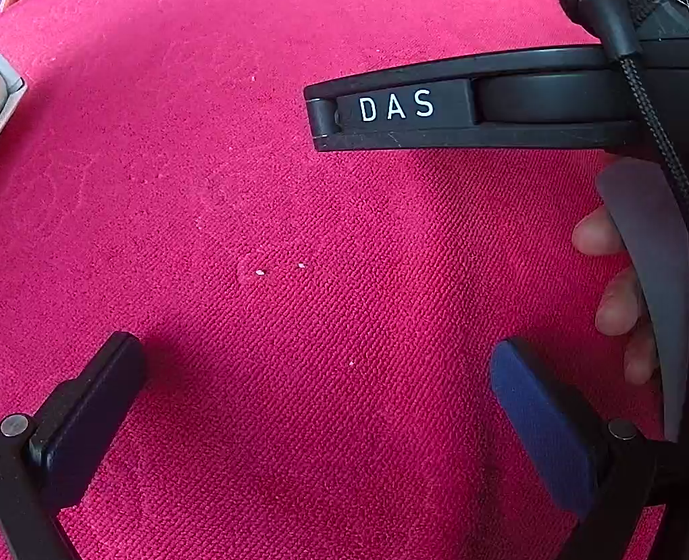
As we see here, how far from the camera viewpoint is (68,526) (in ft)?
0.274

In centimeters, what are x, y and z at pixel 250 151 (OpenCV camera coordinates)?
(-3.6, -4.9, 15.1)

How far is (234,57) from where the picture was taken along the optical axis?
7.21 inches

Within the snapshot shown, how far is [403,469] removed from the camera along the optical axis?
102 mm

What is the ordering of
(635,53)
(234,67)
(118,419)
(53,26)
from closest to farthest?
(635,53) < (118,419) < (234,67) < (53,26)

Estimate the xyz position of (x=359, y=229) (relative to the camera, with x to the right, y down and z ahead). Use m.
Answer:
(0.005, -0.017, 0.136)

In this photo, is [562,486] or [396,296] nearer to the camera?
[562,486]

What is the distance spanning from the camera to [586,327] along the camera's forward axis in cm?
12.2

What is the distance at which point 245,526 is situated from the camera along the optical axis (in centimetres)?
9.2

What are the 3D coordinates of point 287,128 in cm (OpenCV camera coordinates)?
(-2.3, -6.0, 15.8)

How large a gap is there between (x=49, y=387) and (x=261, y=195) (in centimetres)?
9.7

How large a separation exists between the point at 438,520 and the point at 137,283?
0.113 meters

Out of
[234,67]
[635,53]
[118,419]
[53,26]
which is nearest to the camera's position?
[635,53]

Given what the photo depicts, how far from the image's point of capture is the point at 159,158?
0.147 m

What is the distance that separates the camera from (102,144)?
15.0cm

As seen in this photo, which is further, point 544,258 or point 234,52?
point 234,52

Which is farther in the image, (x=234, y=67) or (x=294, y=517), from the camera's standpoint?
(x=234, y=67)

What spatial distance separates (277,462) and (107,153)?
0.137m

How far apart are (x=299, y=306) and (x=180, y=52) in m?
0.160

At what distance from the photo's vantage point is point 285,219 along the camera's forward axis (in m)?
0.137

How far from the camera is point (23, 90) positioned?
155 mm

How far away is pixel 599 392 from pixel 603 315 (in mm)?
25

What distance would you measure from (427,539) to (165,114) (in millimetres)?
185
